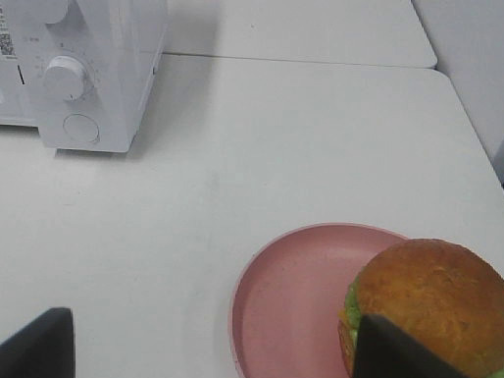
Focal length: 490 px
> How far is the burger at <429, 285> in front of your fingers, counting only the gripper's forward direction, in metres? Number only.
0.175
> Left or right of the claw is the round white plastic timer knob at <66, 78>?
left
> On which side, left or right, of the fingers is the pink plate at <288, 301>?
right
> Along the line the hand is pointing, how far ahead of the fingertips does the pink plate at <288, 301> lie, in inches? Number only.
10.2
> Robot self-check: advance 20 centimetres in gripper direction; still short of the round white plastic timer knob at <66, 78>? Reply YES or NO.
YES
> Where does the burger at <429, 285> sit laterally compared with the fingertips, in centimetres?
13.7 right
